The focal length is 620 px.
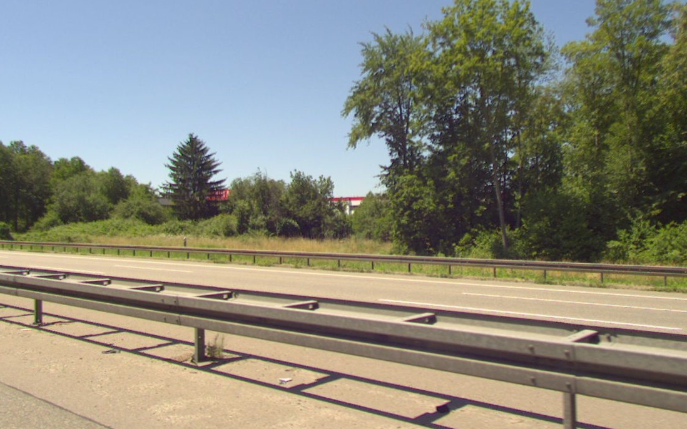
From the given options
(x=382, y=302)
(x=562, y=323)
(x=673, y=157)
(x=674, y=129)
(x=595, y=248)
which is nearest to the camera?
(x=562, y=323)

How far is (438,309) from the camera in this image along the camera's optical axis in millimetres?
11996

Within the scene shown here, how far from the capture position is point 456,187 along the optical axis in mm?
46131

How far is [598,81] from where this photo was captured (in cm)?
4430

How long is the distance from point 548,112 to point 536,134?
6.96ft

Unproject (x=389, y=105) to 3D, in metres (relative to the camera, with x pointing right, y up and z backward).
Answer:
(3.69, 8.46, -49.72)

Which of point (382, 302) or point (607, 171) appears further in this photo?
point (607, 171)

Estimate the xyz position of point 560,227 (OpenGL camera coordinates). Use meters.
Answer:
(13.56, -0.80, -39.17)

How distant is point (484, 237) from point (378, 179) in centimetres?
1074

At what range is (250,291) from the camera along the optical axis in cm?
1601

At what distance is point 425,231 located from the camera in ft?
154

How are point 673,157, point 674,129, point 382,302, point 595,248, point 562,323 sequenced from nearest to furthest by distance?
point 562,323 → point 382,302 → point 595,248 → point 673,157 → point 674,129

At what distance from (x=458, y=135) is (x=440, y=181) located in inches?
189

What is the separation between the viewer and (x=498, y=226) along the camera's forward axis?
48.2 m

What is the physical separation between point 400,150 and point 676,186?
19.3 meters

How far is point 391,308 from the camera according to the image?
1224 centimetres

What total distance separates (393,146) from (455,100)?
21.3 feet

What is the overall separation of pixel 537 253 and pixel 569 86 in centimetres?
1361

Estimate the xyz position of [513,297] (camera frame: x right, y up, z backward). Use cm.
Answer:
(434, -206, -1598)

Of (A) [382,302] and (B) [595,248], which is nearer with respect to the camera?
(A) [382,302]

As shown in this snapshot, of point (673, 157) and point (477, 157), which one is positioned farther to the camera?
point (477, 157)

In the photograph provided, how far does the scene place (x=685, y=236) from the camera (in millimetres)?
35168

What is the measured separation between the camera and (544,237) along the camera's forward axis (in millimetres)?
39948
